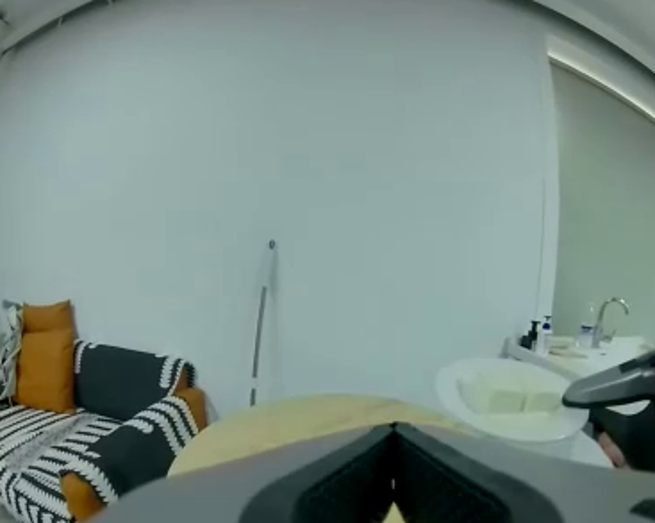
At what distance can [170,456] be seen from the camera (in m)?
0.715

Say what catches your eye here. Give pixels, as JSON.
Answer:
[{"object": "plate", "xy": [488, 377]}]

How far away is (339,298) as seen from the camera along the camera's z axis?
1.030 metres

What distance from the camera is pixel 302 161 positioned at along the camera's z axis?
106.8 centimetres

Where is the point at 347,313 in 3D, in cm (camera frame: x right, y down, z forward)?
(7.2, 19.8, 102.4)

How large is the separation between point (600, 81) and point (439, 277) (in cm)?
176.3

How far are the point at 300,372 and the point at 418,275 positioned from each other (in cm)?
60.6

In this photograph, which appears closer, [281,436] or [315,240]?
[281,436]

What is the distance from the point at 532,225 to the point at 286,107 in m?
1.176

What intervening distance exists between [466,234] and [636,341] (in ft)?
4.200

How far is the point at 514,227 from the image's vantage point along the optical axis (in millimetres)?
979

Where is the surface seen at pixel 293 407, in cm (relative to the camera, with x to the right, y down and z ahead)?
(-9.8, 36.1, 62.7)

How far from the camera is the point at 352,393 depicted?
1.009 meters

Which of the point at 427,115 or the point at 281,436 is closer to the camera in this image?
the point at 281,436

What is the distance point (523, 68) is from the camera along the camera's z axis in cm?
100.7

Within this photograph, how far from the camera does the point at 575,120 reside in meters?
1.009

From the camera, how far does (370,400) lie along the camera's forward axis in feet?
2.175
